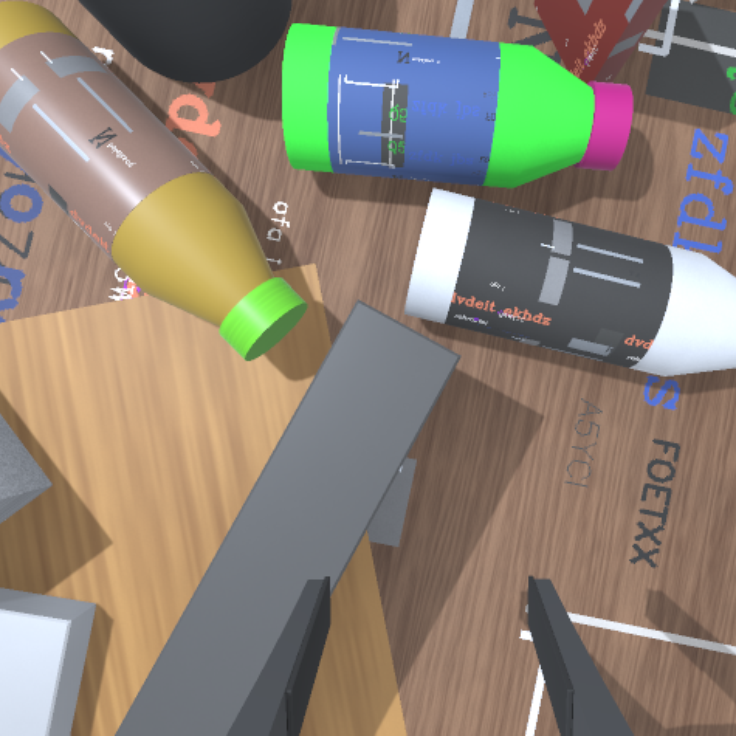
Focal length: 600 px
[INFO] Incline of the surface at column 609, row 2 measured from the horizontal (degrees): 90
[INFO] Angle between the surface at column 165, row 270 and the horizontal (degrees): 36
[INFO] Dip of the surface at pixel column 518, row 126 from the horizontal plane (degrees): 30
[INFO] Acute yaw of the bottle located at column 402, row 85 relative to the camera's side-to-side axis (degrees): 5
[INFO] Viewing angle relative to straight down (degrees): 4
